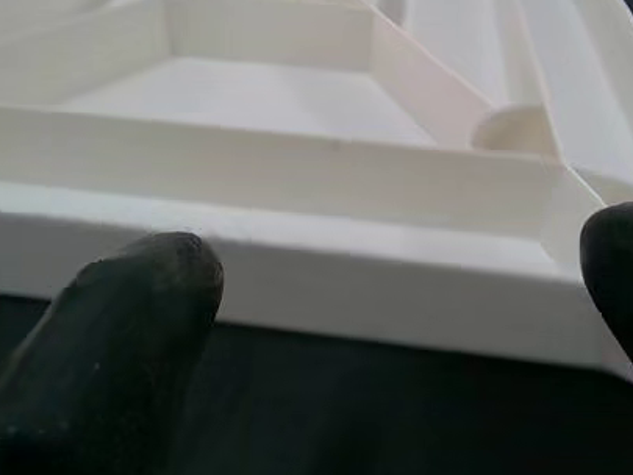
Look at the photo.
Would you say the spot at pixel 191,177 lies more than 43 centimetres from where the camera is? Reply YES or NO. NO
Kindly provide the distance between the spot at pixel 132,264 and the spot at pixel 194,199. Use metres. 0.111 metres
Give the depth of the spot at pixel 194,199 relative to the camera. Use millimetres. 190 millimetres
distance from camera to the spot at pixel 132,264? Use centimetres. 8.1 centimetres
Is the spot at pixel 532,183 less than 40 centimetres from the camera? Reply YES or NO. YES
